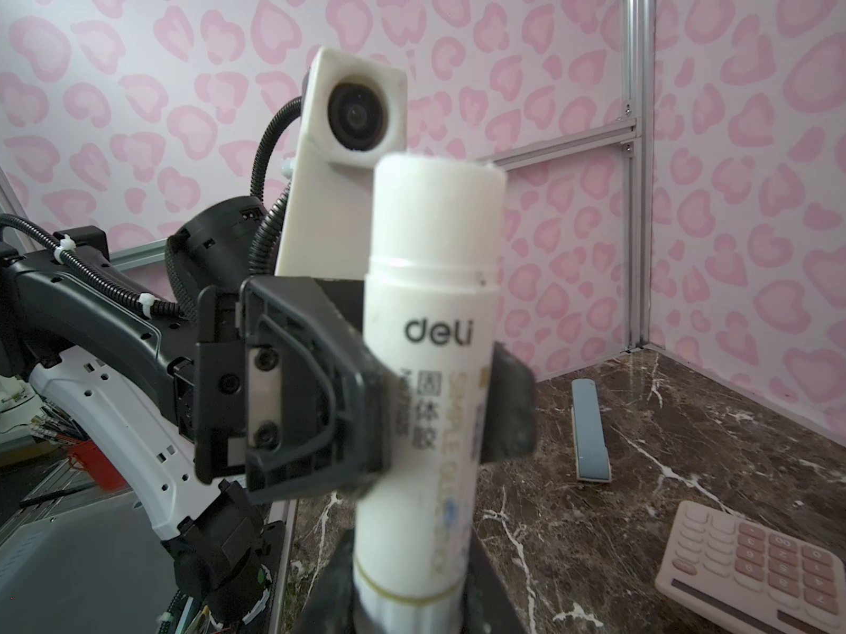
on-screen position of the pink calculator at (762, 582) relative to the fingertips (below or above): Below.
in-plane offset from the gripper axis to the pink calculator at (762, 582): Right by 32 cm / down by 25 cm.
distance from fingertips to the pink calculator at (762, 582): 42 cm.
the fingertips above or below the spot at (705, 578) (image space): Above.
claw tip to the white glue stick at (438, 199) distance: 8 cm.
